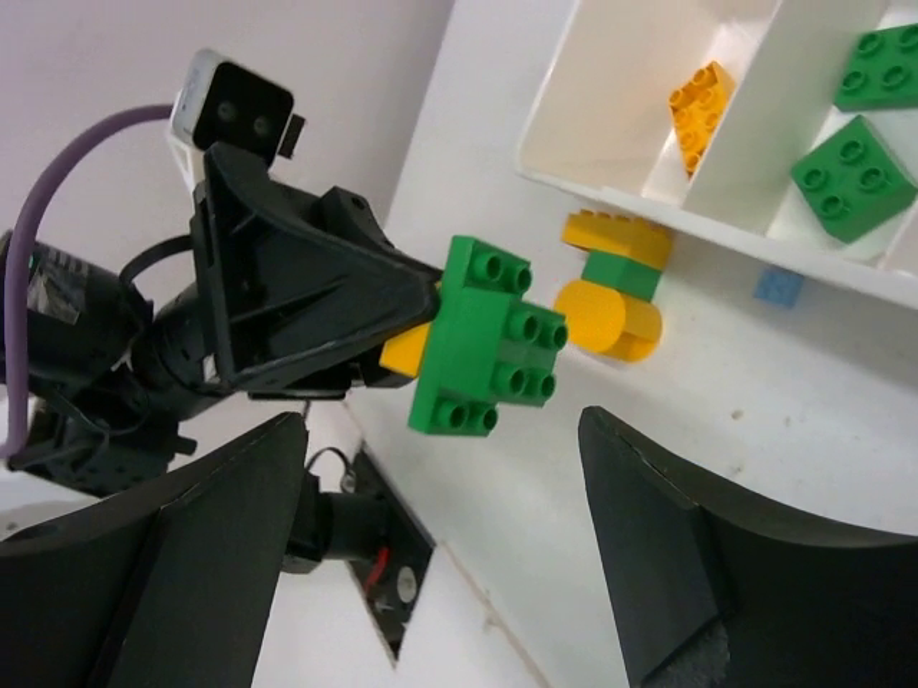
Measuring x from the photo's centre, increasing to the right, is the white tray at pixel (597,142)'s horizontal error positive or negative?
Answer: positive
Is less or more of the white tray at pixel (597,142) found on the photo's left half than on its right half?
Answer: less
